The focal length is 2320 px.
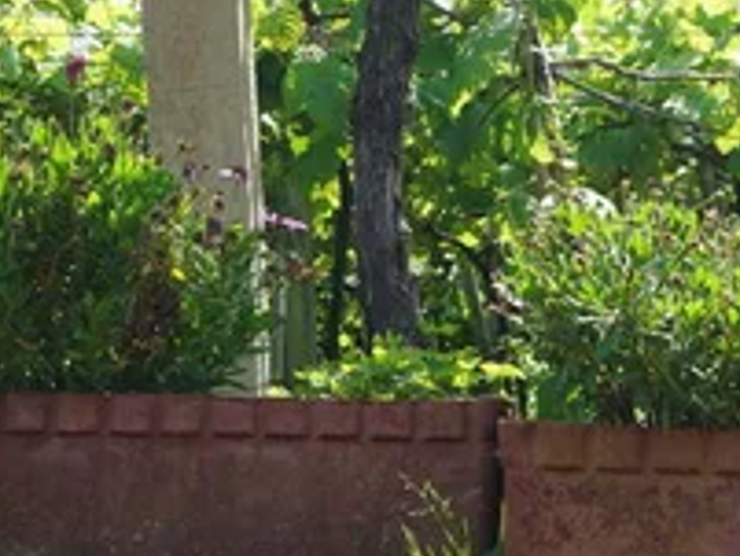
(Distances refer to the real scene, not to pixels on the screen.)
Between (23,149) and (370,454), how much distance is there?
0.81 metres

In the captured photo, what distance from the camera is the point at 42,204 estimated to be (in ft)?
12.6

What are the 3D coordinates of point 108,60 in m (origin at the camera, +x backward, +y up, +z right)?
(-8.50, 0.79, -0.95)

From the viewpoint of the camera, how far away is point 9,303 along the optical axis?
3.80 meters

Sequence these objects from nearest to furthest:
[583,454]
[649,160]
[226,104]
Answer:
[583,454] < [226,104] < [649,160]

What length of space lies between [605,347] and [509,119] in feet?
9.89

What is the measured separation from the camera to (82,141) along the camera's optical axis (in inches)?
156

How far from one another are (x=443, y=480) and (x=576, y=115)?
451 centimetres

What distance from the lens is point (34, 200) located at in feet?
12.6

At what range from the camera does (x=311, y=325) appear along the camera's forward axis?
19.0 feet

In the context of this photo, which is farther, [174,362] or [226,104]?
[226,104]

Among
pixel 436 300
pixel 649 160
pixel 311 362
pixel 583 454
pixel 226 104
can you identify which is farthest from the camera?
pixel 436 300

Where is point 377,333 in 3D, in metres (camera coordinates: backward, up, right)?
(-4.93, -0.12, 0.02)

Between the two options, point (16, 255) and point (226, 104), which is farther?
point (226, 104)

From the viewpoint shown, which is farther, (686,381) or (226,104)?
(226,104)

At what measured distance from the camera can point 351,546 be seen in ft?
12.3

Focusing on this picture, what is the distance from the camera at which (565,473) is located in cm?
351

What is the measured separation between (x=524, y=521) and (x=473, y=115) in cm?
305

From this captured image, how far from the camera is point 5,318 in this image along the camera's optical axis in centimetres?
380

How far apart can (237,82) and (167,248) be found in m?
0.95

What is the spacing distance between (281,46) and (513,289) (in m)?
3.87

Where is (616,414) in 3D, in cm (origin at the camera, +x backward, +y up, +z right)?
(-360, -21, 38)

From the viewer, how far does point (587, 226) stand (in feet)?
12.3
